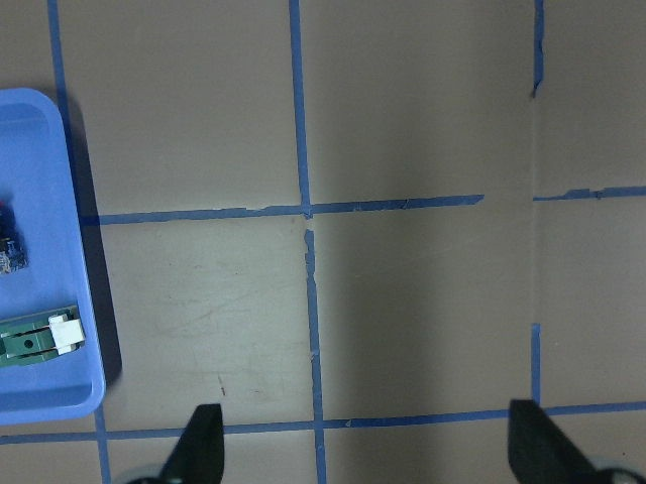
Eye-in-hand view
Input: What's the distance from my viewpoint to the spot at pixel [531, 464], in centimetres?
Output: 12.9
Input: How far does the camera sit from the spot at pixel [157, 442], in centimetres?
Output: 51.8
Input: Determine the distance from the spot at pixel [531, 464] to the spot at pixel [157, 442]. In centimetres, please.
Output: 48.8
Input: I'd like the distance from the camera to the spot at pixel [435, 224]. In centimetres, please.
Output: 49.0
